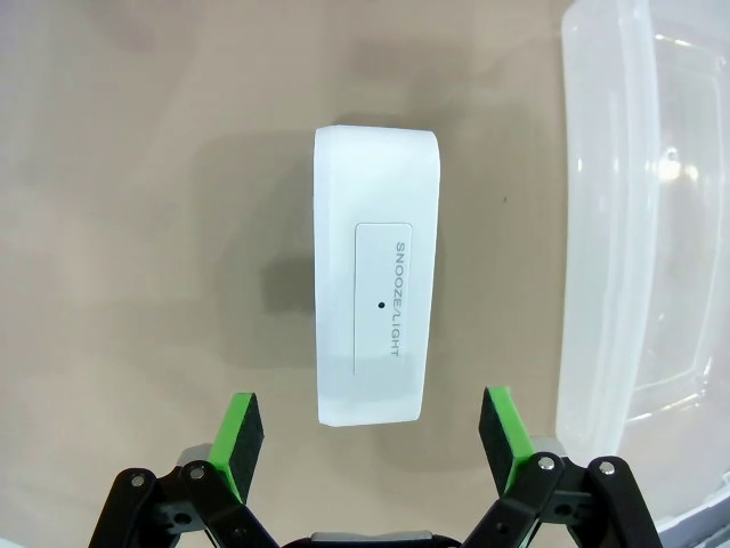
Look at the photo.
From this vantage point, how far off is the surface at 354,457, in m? 0.279 m.
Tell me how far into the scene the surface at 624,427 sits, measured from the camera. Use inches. 11.0 in.
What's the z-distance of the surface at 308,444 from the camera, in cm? 27.4 cm.
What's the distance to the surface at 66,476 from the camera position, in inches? 11.6 in.
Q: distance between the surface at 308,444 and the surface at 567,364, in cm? 18.3 cm.
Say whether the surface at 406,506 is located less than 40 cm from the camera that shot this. Yep.
